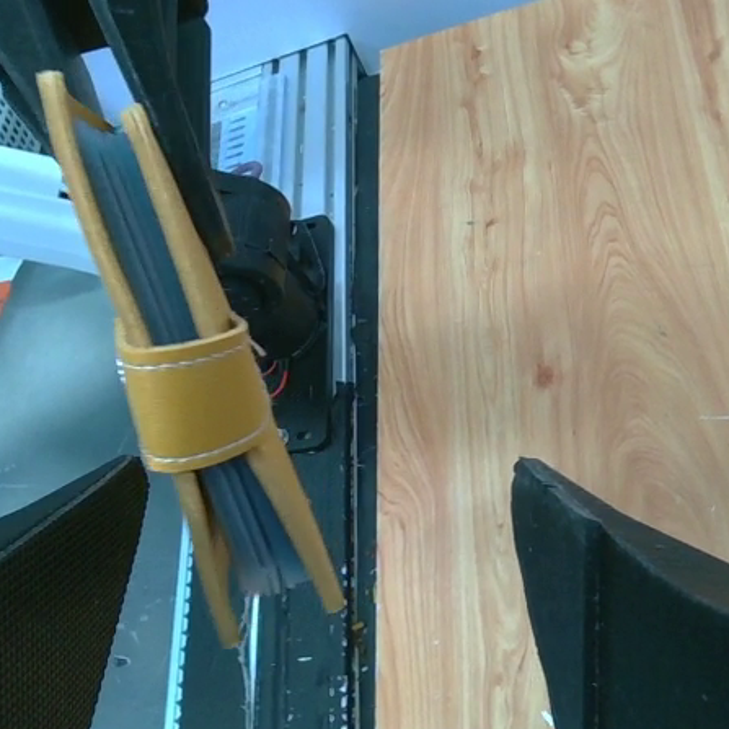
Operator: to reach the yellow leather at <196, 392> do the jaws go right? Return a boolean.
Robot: false
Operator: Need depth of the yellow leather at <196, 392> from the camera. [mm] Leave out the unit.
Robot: 115
